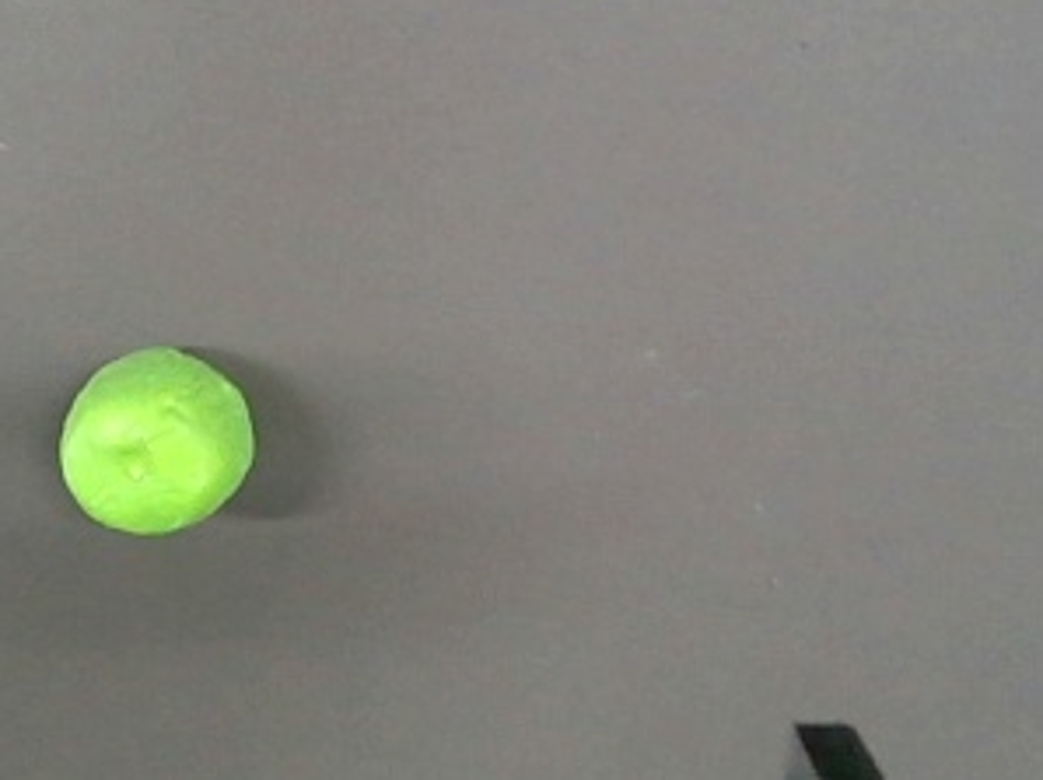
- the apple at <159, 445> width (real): 0.08 metres.
